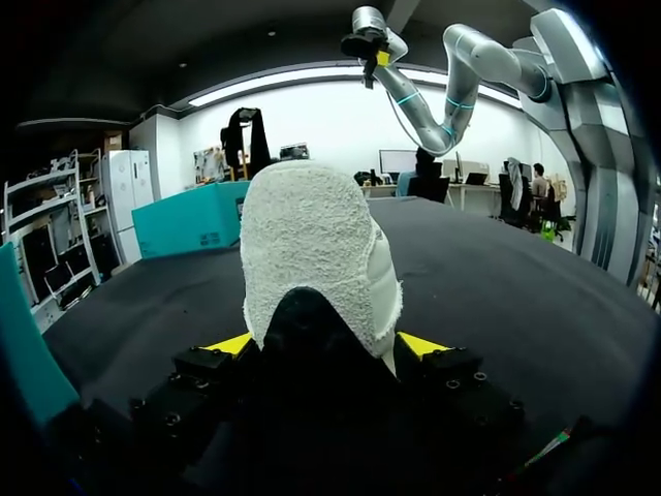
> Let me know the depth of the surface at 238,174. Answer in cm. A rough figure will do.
251
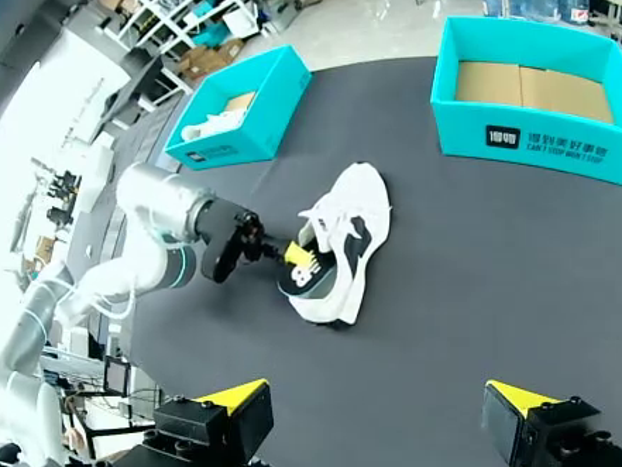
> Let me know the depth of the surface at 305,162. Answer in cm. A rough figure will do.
66
